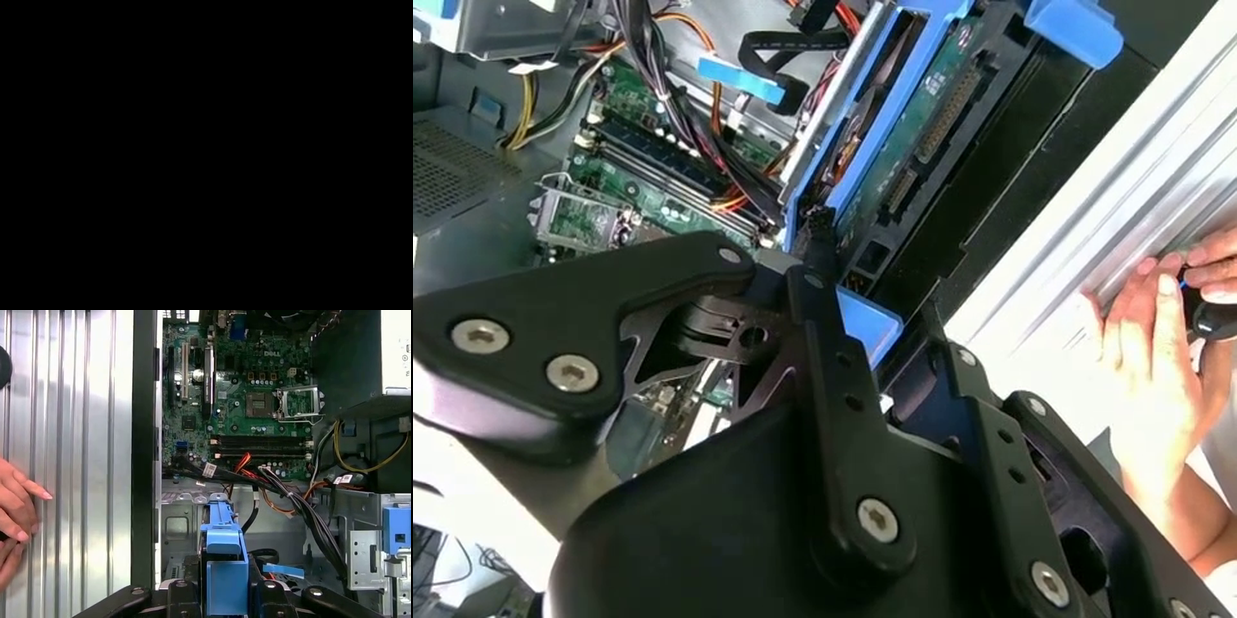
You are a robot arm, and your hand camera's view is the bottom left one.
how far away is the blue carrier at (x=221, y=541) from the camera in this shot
0.127m

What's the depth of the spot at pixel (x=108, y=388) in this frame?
0.402m

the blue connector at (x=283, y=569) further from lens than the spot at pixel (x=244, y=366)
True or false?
false

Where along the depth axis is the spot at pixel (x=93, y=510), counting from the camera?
0.395m

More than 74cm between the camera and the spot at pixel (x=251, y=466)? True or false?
false

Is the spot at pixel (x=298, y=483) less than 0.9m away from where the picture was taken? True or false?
true

